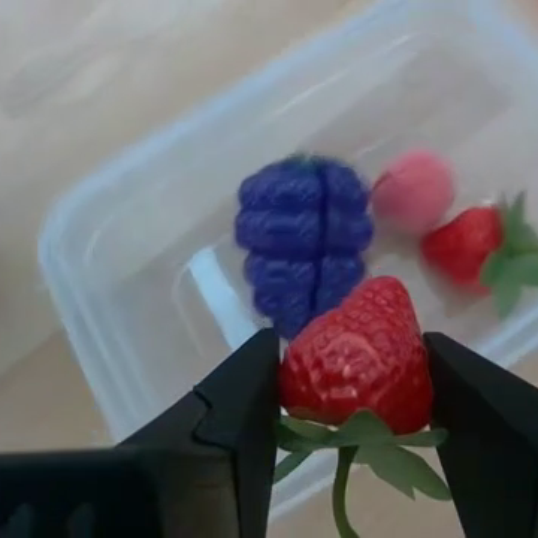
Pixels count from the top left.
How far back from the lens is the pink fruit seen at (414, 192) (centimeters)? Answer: 17
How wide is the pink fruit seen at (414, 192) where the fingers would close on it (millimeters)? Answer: 28
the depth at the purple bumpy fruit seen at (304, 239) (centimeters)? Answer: 15
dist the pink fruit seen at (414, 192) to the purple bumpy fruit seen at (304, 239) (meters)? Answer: 0.05
